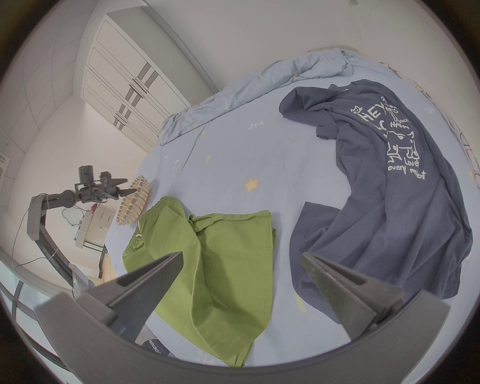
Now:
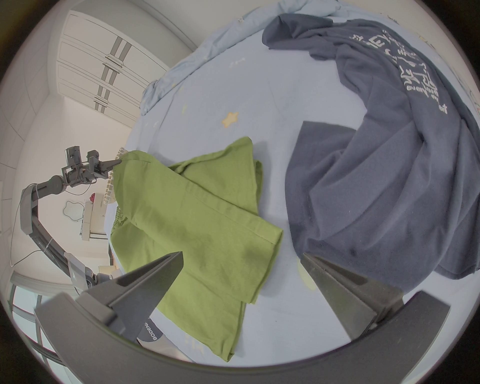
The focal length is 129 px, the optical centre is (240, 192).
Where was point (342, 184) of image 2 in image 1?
[323, 251]
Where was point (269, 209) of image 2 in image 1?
[278, 262]
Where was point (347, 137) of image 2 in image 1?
[333, 215]
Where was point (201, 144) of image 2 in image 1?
[226, 201]
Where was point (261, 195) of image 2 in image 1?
[273, 250]
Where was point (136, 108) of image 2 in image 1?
[153, 133]
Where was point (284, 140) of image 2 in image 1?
[291, 213]
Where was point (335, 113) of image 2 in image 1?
[328, 194]
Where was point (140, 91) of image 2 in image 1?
[160, 119]
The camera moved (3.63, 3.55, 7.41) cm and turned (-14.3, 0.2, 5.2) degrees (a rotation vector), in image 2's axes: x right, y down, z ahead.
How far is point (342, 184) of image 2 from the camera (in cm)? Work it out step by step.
Match in image 1: (323, 251)
Lens distortion: too large to triangulate
Depth ≈ 8.1 cm
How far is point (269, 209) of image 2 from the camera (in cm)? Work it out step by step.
Match in image 1: (278, 262)
Lens distortion: too large to triangulate
Depth ≈ 13.1 cm
